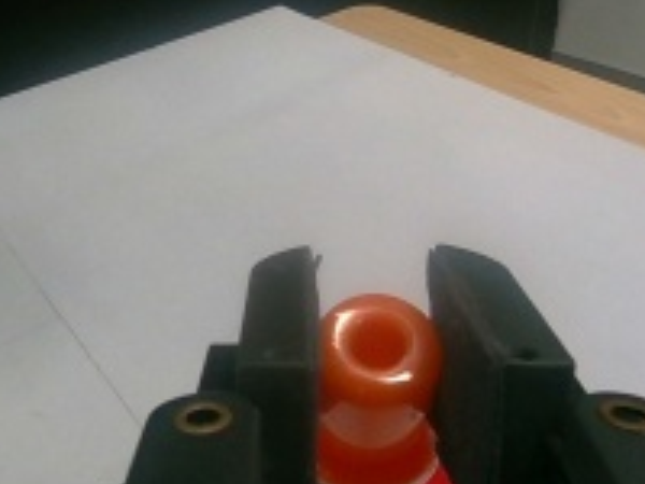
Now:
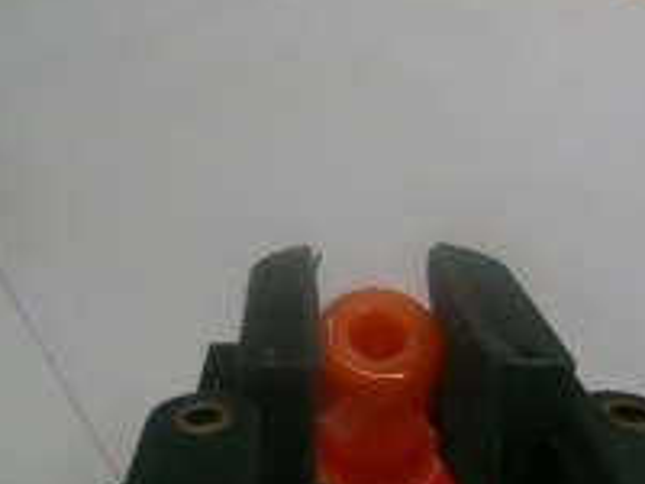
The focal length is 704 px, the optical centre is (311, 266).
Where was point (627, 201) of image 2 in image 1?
[537, 274]
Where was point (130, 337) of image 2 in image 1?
[177, 380]
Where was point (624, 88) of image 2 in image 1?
[539, 189]
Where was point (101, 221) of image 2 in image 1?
[149, 298]
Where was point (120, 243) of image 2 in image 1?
[165, 314]
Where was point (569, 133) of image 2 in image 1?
[497, 225]
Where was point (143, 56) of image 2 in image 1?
[171, 171]
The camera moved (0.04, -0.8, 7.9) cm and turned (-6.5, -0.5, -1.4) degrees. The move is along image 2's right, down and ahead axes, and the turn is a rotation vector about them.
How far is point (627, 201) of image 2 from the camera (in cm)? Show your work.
Match in image 1: (537, 274)
Lens distortion: small
Without the rotation = (537, 274) rotated by (6.5, 0.5, 1.4) degrees = (546, 199)
Parallax in x = 546 - 627 = -81 px
Pixels from centre = 546 - 311 = 235 px
Depth = (focal length · move right - pixels from centre · move ahead) / parallax = (704 · 0.04 - 235 · 7.9) / (-81) = (28.16 - 1856.5) / (-81) = -1828.34 / (-81) = 22.6 cm
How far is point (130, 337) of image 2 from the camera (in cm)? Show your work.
Match in image 1: (177, 380)
Lens distortion: small
Without the rotation = (177, 380) rotated by (6.5, 0.5, 1.4) degrees = (183, 296)
Parallax in x = 183 - 130 = 53 px
Pixels from centre = 183 - 311 = -128 px
Depth = (focal length · move right - pixels from centre · move ahead) / parallax = (704 · 0.04 - (-128) · 7.9) / 53 = (28.16 - (-1011.2)) / 53 = 1039.36 / 53 = 19.6 cm
